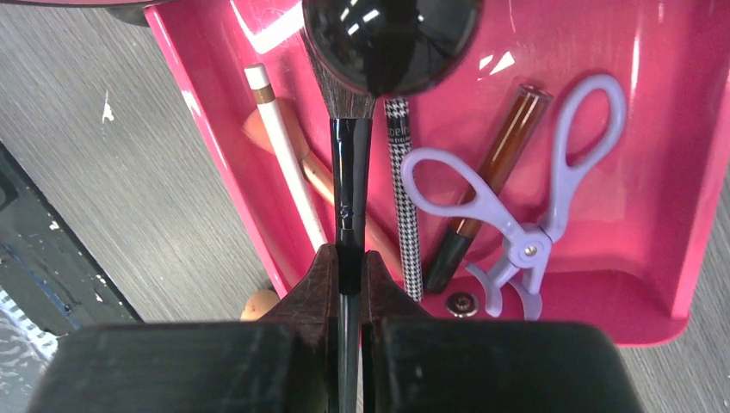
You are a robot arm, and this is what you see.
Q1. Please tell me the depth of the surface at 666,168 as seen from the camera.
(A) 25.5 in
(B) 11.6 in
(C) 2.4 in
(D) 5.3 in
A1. (D)

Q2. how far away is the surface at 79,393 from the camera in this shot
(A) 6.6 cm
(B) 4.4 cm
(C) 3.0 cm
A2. (C)

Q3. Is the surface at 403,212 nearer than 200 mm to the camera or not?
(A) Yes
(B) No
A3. (A)

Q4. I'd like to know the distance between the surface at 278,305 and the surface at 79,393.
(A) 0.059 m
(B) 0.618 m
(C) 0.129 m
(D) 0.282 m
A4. (A)

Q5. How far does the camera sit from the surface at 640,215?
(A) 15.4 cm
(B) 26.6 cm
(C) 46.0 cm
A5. (A)

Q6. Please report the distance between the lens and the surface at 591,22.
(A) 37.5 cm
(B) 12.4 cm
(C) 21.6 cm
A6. (B)

